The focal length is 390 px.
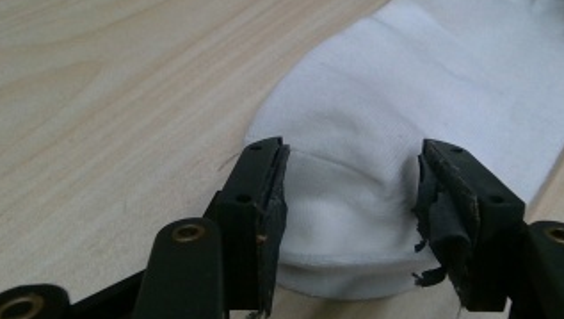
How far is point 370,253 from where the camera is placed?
91mm

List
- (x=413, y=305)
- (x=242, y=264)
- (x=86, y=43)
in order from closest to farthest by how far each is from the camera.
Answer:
(x=242, y=264) < (x=413, y=305) < (x=86, y=43)

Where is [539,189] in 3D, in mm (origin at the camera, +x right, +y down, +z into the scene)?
(79, 9, 111)

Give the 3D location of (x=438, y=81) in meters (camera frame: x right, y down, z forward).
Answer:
(0.053, -0.027, 0.126)

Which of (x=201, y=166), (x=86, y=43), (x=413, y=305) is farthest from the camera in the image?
(x=86, y=43)

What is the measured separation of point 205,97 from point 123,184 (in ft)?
0.126

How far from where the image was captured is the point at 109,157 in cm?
12.3

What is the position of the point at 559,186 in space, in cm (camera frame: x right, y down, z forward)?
(9.1, 0.9, 11.8)

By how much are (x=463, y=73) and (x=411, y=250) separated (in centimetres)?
7.3

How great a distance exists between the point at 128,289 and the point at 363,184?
0.188ft

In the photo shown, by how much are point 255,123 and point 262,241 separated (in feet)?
0.172

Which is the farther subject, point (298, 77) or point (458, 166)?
point (298, 77)

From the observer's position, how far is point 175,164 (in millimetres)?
122

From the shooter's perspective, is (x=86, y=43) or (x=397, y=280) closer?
(x=397, y=280)

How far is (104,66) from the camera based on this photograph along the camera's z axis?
13.9cm

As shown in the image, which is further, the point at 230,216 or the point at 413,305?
the point at 413,305

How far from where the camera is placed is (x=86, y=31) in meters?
0.147

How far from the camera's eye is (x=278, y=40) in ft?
0.483

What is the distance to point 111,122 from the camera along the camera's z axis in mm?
129

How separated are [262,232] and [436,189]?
0.041 metres

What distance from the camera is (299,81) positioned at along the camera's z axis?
0.116 metres

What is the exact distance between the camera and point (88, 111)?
13.1cm

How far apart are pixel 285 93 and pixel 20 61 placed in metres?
0.094
